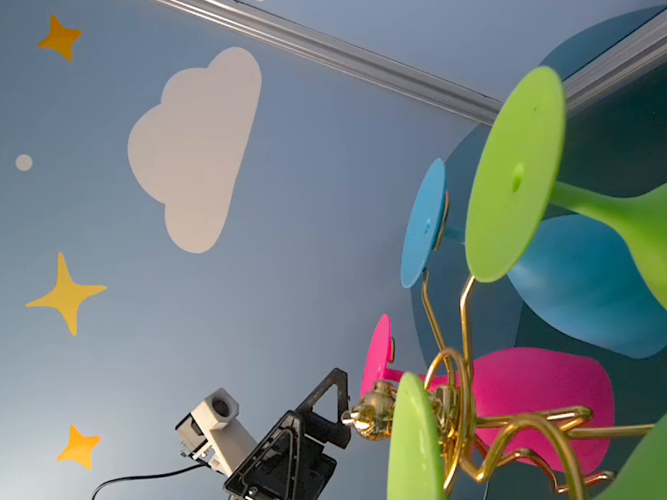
camera to pixel (530,179) distance pls
Measure in centimetres.
~14.9 cm
camera to pixel (388,342) distance pls
Measure in centimetres.
~31.2 cm
Pixel (244,42) is how far from the camera (centimetres)?
~82.0 cm
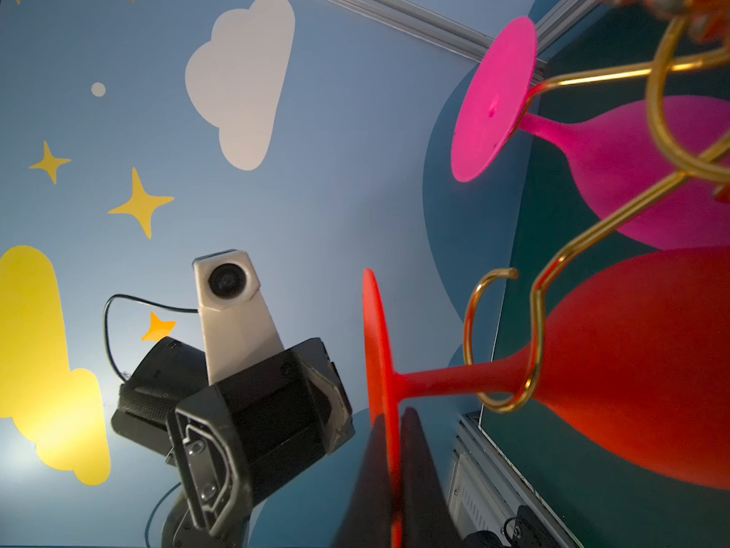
camera to pixel (44,229) distance pls
Measure in centimetres.
~54.6 cm
camera to pixel (117,132) distance pls
Measure in centimetres.
~54.5 cm
Pixel (711,521) is how far from the camera (centimetres)?
~26.2 cm
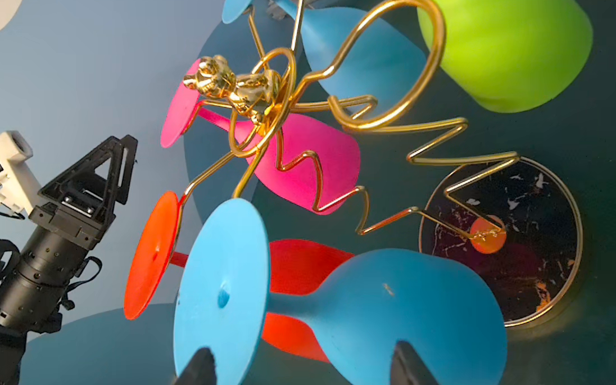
camera to pixel (408,295) distance pls
Measure in centimetres.
~20.3 cm
camera to pixel (184,344) distance pls
Measure in centimetres.
~17.1 cm
Pixel (586,112) is how far from the camera (centimetres)?
~35.9 cm
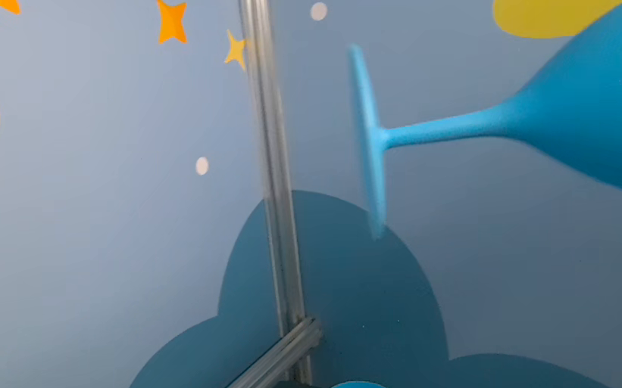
camera to pixel (180,70) distance pls
Measure in centimetres.
~68.6 cm
camera to pixel (466,290) distance pls
Measure in centimetres.
~79.8 cm
Pixel (160,99) is how far from the camera (centimetres)?
~65.5 cm
